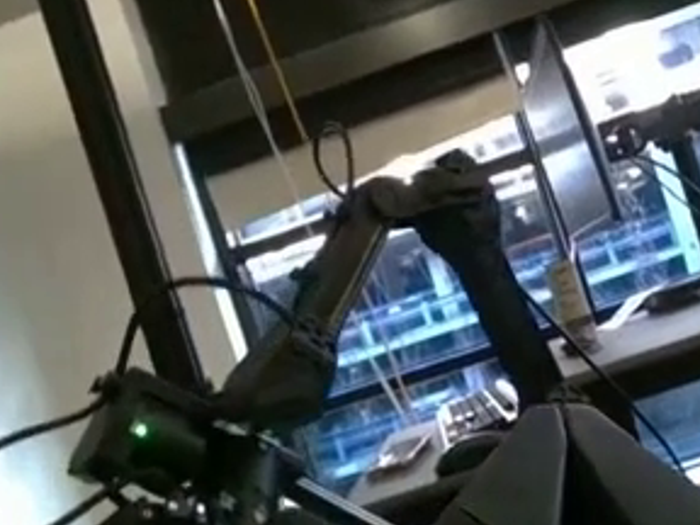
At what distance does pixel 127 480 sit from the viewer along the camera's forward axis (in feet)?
1.608

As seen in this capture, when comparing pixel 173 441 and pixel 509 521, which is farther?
pixel 173 441

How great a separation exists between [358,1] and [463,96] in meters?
0.612

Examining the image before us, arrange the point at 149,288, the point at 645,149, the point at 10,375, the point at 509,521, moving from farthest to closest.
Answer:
1. the point at 10,375
2. the point at 645,149
3. the point at 149,288
4. the point at 509,521

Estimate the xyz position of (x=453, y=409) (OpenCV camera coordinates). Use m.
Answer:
(0.196, 0.277, 1.461)

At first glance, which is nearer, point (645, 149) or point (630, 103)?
point (645, 149)

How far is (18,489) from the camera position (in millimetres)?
3149

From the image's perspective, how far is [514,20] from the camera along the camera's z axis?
134.52 inches

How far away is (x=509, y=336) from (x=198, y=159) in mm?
3207

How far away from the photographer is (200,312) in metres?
3.572

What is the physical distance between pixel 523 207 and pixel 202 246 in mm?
1438

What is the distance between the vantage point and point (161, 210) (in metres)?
3.672

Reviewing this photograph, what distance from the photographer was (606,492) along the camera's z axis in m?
0.074

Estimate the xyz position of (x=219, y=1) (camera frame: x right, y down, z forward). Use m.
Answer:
(-0.549, -1.145, 3.670)

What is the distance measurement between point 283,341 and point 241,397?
5.3 centimetres

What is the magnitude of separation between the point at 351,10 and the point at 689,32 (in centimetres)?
150.6

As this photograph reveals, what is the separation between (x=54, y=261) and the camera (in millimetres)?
3578

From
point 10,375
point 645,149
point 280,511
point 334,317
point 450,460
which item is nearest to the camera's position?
point 280,511

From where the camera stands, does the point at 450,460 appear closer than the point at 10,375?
Yes

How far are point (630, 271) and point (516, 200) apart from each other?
0.588m

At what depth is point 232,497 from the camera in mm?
482

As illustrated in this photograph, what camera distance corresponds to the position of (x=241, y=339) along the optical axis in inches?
145.38

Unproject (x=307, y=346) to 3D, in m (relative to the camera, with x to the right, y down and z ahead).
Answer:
(-0.027, 0.058, 0.554)
